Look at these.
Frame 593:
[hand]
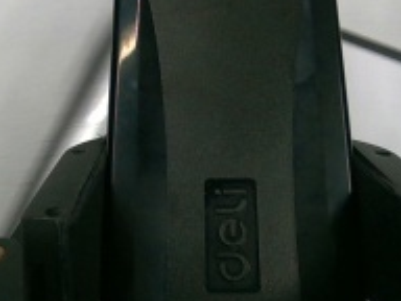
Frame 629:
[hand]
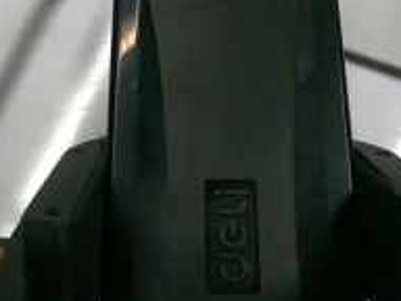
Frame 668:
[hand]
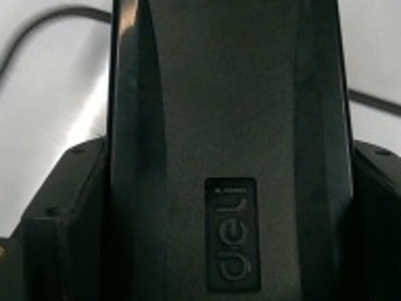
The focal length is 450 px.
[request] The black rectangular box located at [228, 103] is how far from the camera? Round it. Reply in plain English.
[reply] Relative to the camera, the black rectangular box located at [228, 103] sits at a depth of 3 in.
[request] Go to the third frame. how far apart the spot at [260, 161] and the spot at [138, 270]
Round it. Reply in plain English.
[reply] The distance from the spot at [260, 161] to the spot at [138, 270] is 1 in.
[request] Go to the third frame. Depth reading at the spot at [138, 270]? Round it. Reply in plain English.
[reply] The spot at [138, 270] has a depth from the camera of 3 in.
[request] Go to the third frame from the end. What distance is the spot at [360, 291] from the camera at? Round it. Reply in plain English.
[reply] From the lens, the spot at [360, 291] is about 3 in away.
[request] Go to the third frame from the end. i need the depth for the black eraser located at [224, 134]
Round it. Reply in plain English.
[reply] The range from the camera to the black eraser located at [224, 134] is 3 in.
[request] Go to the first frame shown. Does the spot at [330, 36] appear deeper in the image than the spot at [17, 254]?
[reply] yes
